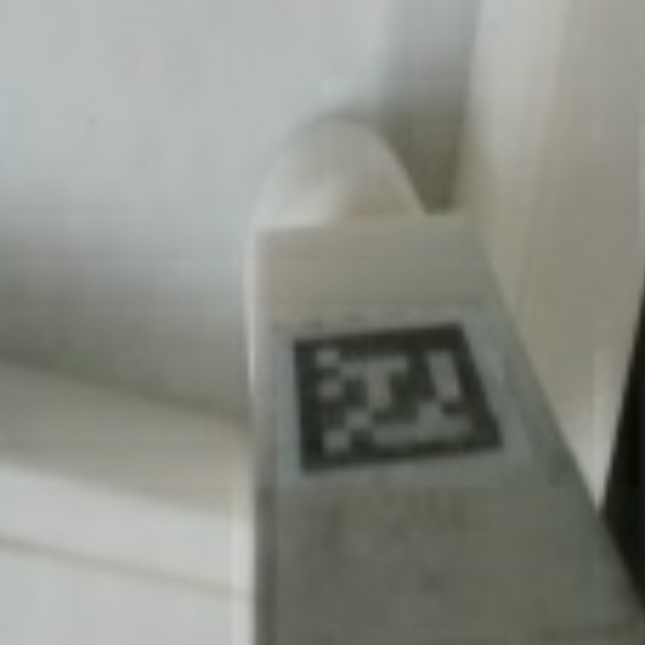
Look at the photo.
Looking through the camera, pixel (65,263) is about 15.7 centimetres away.
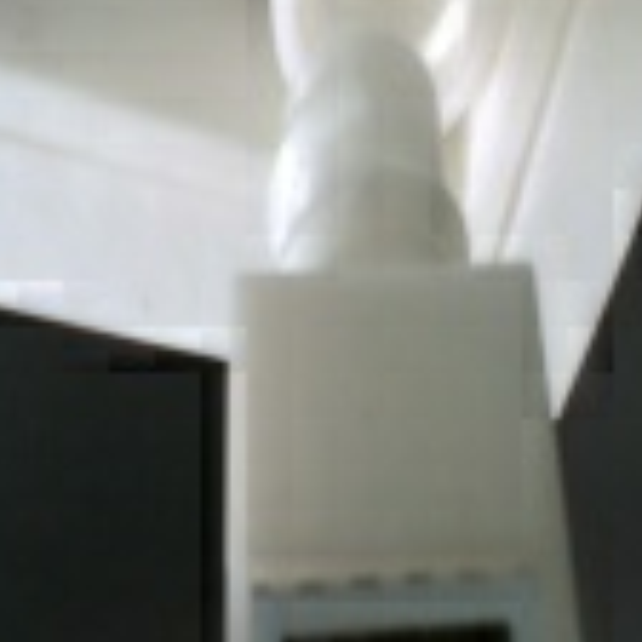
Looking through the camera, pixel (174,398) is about 19.8 centimetres away.
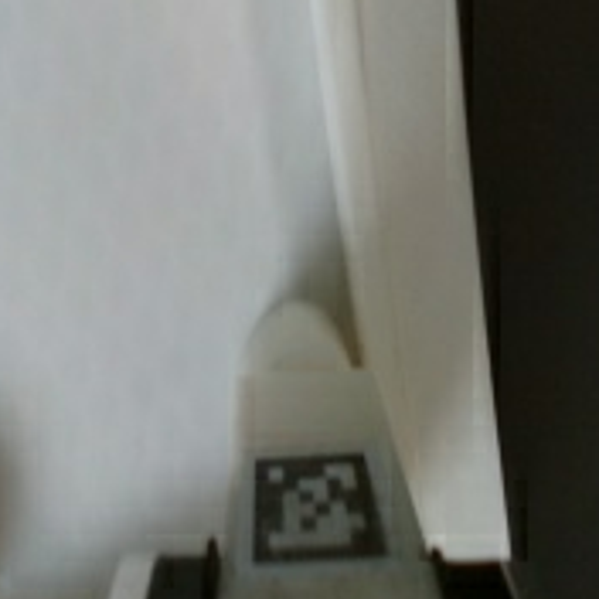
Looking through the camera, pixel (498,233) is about 15.2 centimetres away.
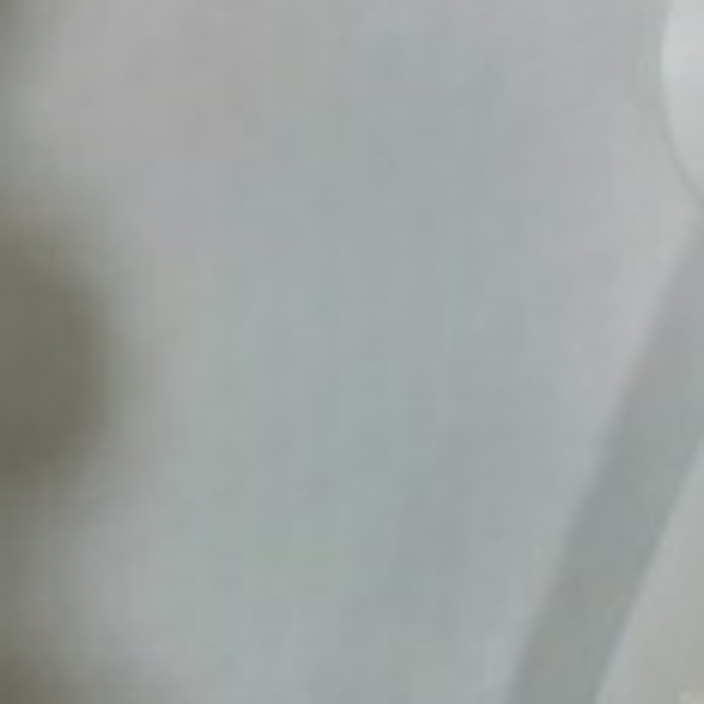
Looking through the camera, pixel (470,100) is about 17.7 centimetres away.
